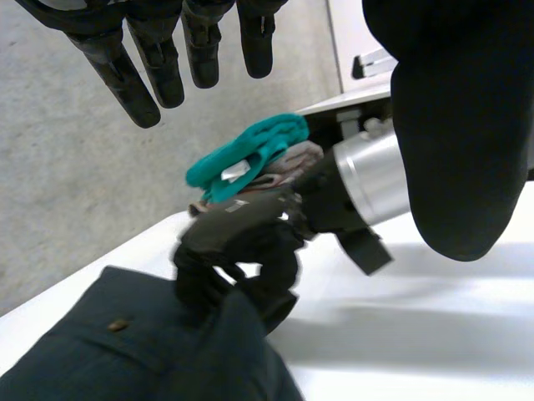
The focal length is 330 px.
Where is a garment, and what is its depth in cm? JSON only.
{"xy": [264, 141], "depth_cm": 54.0}
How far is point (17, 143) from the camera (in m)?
0.591
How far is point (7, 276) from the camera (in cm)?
56.6
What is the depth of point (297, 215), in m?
0.238
